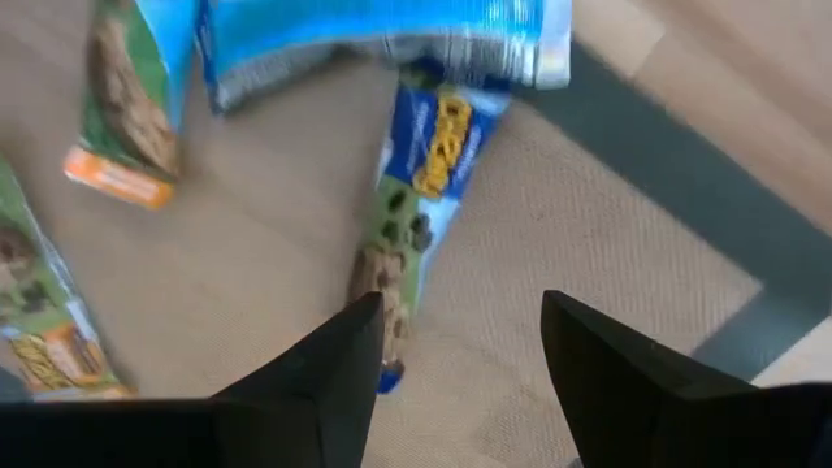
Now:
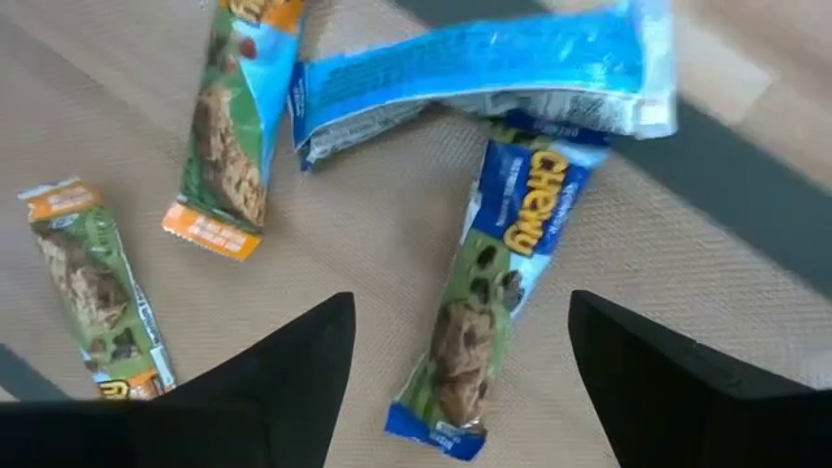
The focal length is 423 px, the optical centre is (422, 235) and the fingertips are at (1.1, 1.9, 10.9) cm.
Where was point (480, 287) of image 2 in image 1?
[392, 230]
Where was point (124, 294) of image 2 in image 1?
[30, 247]
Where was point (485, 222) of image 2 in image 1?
[397, 168]
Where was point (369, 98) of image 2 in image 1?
[277, 39]
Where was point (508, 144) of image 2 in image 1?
[417, 91]
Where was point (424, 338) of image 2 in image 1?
[340, 279]
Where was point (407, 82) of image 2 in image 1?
[309, 27]
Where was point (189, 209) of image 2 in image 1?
[94, 156]
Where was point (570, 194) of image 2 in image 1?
[475, 139]
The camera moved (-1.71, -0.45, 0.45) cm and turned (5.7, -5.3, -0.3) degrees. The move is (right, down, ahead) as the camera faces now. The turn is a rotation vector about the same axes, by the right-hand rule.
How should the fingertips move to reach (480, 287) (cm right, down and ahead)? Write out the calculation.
In image 1: (392, 230)
Lens distortion: small
With the camera's turn undone = (392, 230) rotated by (-5.7, 5.3, 0.3) degrees = (431, 272)
Parallax in x = 431 - 480 = -49 px
Pixels from centre = 431 - 422 = 9 px
Depth = (focal length × move right - pixels from centre × move ahead) / parallax = (423 × (-1.71) - 9 × 0.45) / (-49) = (-723.33 - 4.05) / (-49) = -727.38 / (-49) = 14.8 cm
Right of the camera = (x - centre x) × depth / focal length = (480 - 422) × 14.8 / 423 = 2.0 cm
Down from the camera = (y - centre y) × depth / focal length = (287 - 235) × 14.8 / 423 = 1.8 cm
Offset = (right, down, depth) - fingertips = (2.0, 1.8, 14.8) - (1.1, 1.9, 10.9) = (0.9, -0.1, 3.9) cm
Between the fingers? no
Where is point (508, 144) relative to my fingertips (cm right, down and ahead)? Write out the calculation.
In image 1: (417, 91)
Lens distortion: small
With the camera's turn undone = (417, 91) rotated by (-5.7, 5.3, 0.3) degrees = (456, 136)
Parallax in x = 456 - 508 = -52 px
Pixels from centre = 456 - 422 = 34 px
Depth = (focal length × move right - pixels from centre × move ahead) / parallax = (423 × (-1.71) - 34 × 0.45) / (-52) = (-723.33 - 15.3) / (-52) = -738.63 / (-52) = 14.2 cm
Right of the camera = (x - centre x) × depth / focal length = (508 - 422) × 14.2 / 423 = 2.9 cm
Down from the camera = (y - centre y) × depth / focal length = (144 - 235) × 14.2 / 423 = -3.1 cm
Offset = (right, down, depth) - fingertips = (2.9, -3.1, 14.2) - (1.1, 1.9, 10.9) = (1.8, -5.0, 3.3) cm
Between the fingers? no
